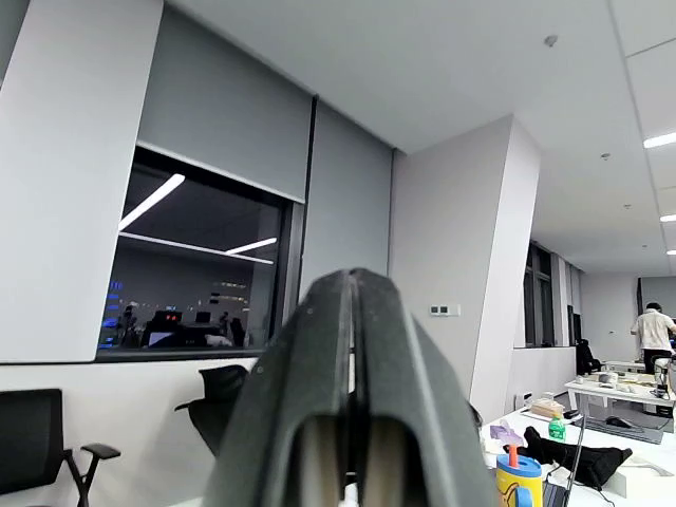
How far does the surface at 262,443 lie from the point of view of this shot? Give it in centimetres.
around 5.4 centimeters
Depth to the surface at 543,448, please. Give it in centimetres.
around 112.8 centimeters
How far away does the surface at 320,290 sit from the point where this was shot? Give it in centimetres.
around 7.9 centimeters
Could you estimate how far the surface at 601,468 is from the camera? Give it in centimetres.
around 97.5 centimeters
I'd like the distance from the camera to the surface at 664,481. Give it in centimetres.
around 95.0 centimeters
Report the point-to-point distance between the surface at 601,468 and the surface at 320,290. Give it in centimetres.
around 134.6 centimeters
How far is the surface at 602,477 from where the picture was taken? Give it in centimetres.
around 97.2 centimeters
